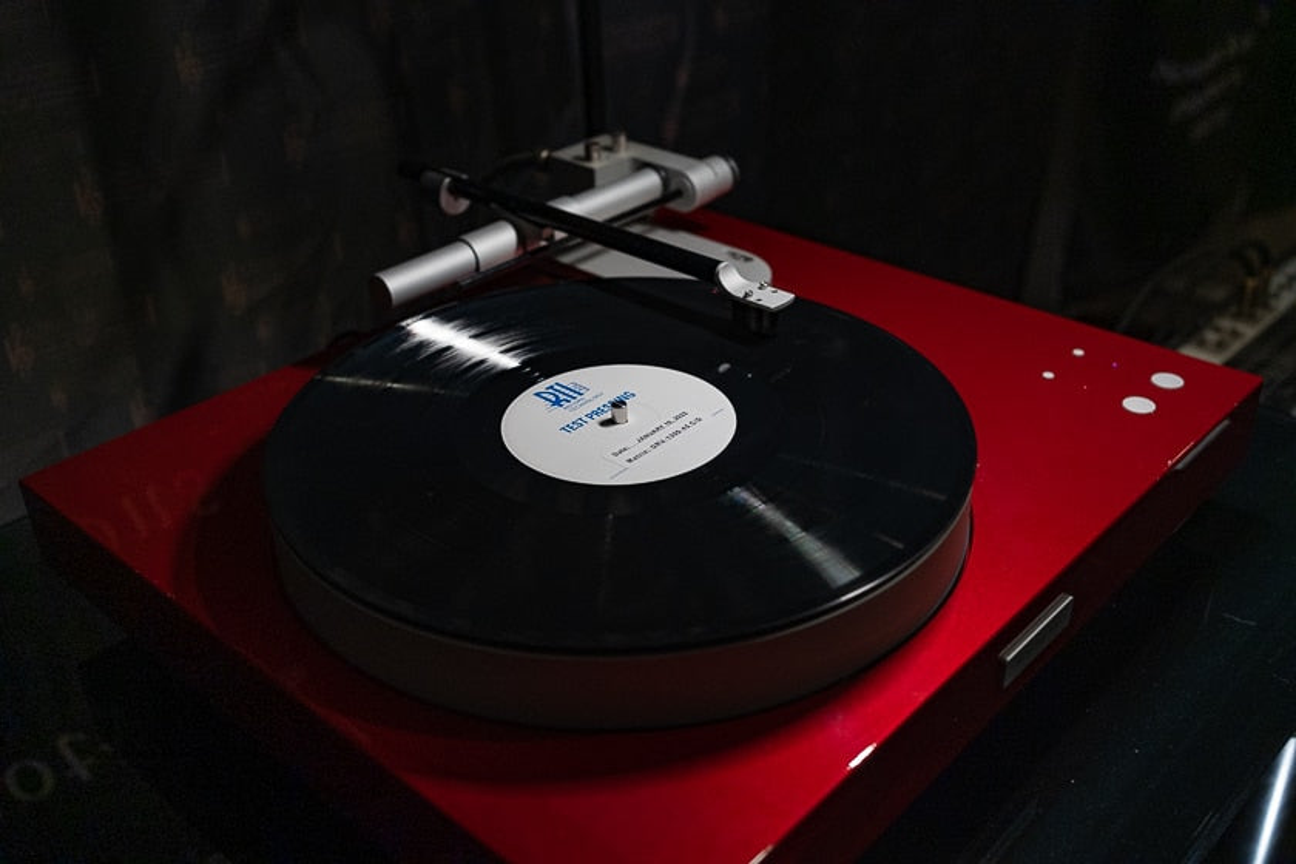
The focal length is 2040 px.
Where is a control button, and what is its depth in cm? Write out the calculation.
Pixel: (1036, 637)
Opposite edges: (1003, 684), (1073, 597)
Apparent span = sqrt((1073 - 1003)**2 + (684 - 597)**2) = 112 px
True span ~ 4.6 cm
Depth = focal length * true span / apparent span = 2040 * 4.6 / 112 = 83.8 cm
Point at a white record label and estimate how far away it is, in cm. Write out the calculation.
Pixel: (608, 445)
Opposite edges: (500, 429), (735, 420)
Apparent span = sqrt((735 - 500)**2 + (429 - 420)**2) = 235 px
True span ~ 10.1 cm
Depth = focal length * true span / apparent span = 2040 * 10.1 / 235 = 87.7 cm
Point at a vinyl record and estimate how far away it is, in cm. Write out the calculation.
Pixel: (617, 502)
Opposite edges: (272, 514), (969, 496)
Apparent span = sqrt((969 - 272)**2 + (514 - 496)**2) = 697 px
True span ~ 28.1 cm
Depth = focal length * true span / apparent span = 2040 * 28.1 / 697 = 82.2 cm
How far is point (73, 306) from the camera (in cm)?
107.4
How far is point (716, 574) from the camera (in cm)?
77.7
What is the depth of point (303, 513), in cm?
81.8
